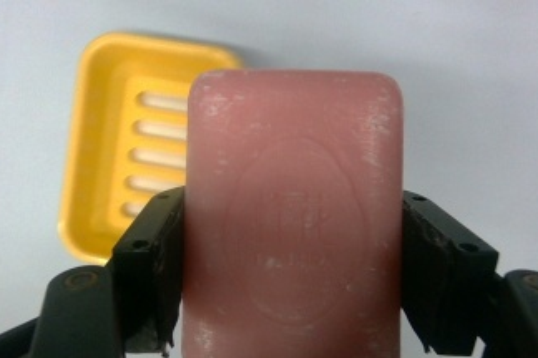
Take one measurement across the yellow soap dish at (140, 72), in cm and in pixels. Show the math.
Actual size: about 13.1 cm
Opposite edges: (70, 251), (170, 39)
Size in the image = sqrt((170 - 70)^2 + (251 - 39)^2) = 234 px
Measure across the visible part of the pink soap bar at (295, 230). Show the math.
Actual size: about 4.8 cm
Opposite edges: (186, 229), (400, 232)
Size in the image = sqrt((400 - 186)^2 + (232 - 229)^2) = 214 px
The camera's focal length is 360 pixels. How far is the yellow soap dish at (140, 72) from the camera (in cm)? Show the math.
Depth = focal length * actual size / size in the image = 360 * 13.1 / 234 = 20.2 cm
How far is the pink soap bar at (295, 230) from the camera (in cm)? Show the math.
Depth = focal length * actual size / size in the image = 360 * 4.8 / 214 = 8.1 cm
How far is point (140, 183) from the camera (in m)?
0.224
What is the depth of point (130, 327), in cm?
7.0
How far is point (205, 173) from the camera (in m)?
0.078
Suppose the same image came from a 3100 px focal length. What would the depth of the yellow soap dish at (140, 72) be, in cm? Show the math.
Depth = focal length * actual size / size in the image = 3100 * 13.1 / 234 = 173.5 cm
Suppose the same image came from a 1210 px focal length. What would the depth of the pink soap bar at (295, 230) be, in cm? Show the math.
Depth = focal length * actual size / size in the image = 1210 * 4.8 / 214 = 27.1 cm
